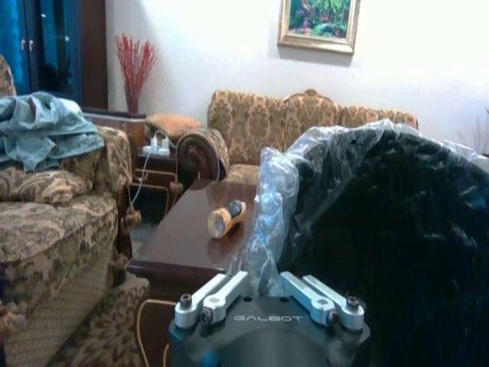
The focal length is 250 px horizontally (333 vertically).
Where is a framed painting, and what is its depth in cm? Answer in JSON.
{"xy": [319, 24], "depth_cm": 256.2}
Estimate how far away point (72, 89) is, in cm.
230.2
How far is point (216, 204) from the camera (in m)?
1.084
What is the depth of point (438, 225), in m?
0.224
